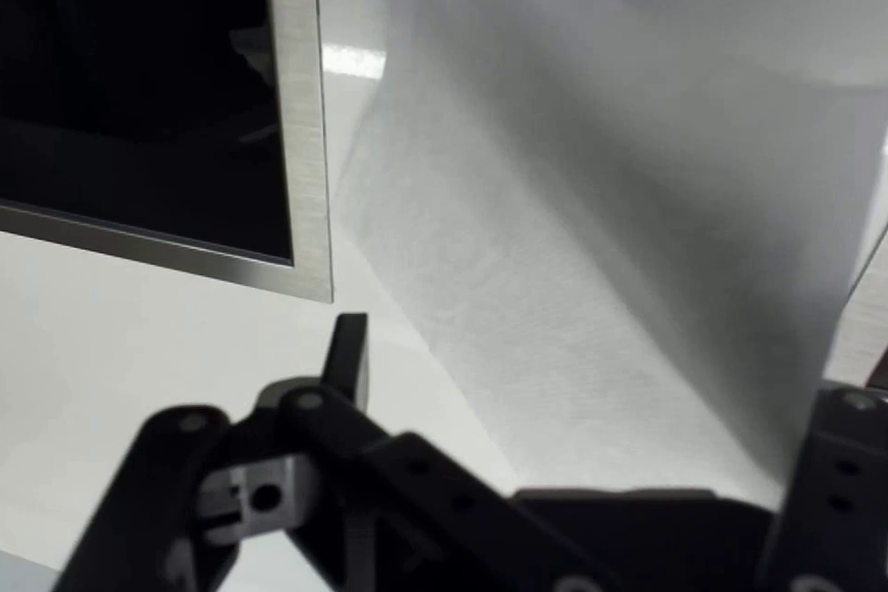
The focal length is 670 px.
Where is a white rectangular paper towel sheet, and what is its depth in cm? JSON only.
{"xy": [607, 182], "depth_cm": 21.7}
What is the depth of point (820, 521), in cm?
8.0
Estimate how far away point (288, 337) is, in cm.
30.7
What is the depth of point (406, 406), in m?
0.31
